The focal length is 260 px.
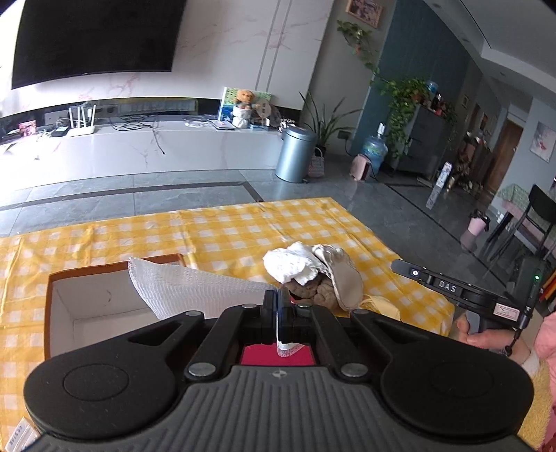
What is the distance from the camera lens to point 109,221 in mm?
513

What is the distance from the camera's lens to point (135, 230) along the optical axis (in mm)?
516

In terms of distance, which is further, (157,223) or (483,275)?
(483,275)

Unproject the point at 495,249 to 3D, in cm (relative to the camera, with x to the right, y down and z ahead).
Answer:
(230.8, 17.7, 205.4)

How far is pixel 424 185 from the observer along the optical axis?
301.2cm

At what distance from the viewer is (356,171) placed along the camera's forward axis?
7.600 feet

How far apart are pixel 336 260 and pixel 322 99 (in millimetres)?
2057

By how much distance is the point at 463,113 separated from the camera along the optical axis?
3.274m

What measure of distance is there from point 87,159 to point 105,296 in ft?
4.710

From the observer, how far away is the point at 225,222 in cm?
62.3

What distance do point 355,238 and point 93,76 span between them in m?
1.800

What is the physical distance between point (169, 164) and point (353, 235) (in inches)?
53.32

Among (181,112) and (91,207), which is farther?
(181,112)

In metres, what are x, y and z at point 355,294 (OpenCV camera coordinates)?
(0.152, 0.123, 0.493)

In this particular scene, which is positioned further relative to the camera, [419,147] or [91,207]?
[419,147]

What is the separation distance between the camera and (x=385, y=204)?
6.663ft

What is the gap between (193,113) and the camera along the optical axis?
5.606ft

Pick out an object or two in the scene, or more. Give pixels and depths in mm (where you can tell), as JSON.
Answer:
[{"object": "black chair", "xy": [532, 216]}, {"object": "beige cloth", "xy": [342, 278], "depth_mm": 471}, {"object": "white fluffy cloth", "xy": [290, 266], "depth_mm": 448}, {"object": "pale yellow cloth", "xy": [379, 308]}, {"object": "yellow-and-white checked tablecloth", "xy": [226, 236], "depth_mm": 576}, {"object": "white mesh cloth", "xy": [195, 289]}]
